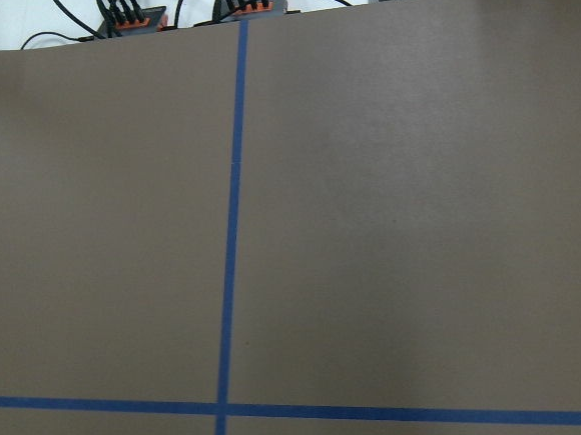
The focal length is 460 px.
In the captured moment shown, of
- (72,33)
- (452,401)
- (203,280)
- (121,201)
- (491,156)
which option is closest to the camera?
(452,401)

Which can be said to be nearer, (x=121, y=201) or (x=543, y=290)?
(x=543, y=290)

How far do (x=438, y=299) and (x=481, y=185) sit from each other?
0.11 m

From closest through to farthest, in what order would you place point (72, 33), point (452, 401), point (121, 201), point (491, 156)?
point (452, 401), point (491, 156), point (121, 201), point (72, 33)

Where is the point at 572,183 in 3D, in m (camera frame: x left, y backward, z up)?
(-0.245, -0.396, 0.030)

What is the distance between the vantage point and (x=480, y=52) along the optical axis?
1.443 ft

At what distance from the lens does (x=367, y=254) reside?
0.42 m

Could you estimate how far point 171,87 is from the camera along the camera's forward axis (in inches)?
19.85

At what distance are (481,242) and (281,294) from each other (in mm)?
183

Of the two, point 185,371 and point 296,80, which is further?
point 296,80

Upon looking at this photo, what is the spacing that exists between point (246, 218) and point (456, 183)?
0.652 feet

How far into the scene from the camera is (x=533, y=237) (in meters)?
0.39

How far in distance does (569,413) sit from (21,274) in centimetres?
52.6

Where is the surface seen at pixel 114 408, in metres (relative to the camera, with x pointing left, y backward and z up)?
(0.164, -0.436, -0.179)

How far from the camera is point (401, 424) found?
1.255 ft

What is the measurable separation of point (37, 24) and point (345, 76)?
1.733 ft

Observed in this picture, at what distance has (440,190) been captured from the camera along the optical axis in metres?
0.42

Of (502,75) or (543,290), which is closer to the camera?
(543,290)

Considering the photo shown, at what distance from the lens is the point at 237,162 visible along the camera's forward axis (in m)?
0.47

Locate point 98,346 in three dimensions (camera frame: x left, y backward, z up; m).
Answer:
(0.186, -0.454, -0.125)

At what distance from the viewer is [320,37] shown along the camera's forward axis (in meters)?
0.48

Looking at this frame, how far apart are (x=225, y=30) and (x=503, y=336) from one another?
41.2 centimetres

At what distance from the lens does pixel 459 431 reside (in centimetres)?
37.3
